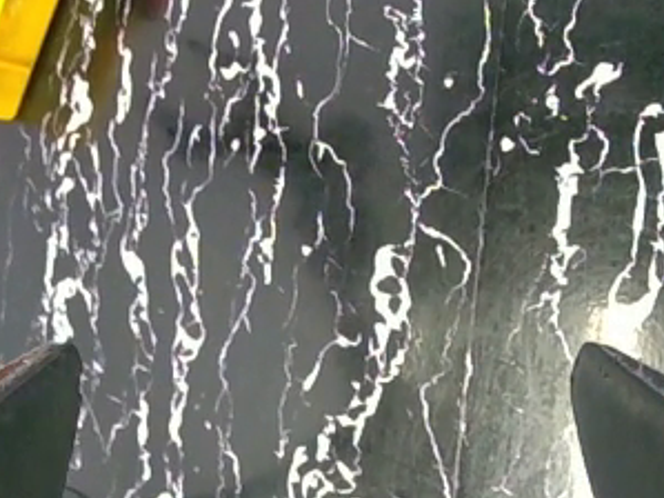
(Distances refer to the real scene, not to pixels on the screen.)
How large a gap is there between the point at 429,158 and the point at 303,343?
0.130 m

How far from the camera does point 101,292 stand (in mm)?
622

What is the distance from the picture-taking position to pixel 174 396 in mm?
566

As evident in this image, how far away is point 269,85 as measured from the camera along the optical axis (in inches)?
20.81

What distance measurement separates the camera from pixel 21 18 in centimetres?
65.6

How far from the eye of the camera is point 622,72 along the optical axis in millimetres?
390

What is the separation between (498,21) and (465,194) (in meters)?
0.087

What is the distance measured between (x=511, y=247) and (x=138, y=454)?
306 mm

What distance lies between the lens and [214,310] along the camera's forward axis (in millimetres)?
546

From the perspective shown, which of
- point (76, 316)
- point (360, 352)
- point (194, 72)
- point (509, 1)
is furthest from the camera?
point (76, 316)

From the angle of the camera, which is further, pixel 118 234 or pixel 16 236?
pixel 16 236

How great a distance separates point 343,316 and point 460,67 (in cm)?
14.8

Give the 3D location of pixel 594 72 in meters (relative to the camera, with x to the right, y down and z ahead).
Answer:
(0.120, -0.081, 0.398)

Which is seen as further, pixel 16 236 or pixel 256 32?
pixel 16 236

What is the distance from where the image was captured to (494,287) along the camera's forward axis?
0.424 m

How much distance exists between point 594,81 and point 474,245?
96 mm

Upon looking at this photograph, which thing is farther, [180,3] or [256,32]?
[180,3]

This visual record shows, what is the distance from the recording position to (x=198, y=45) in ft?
1.875

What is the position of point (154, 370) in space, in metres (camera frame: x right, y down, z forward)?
(-0.118, 0.080, 0.579)

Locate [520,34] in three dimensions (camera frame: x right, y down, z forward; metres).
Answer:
(0.092, -0.104, 0.423)

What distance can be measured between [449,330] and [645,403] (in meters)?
0.322

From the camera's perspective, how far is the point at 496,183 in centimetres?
42.7

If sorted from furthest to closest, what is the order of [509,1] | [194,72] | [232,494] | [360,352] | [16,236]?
[16,236]
[194,72]
[232,494]
[360,352]
[509,1]
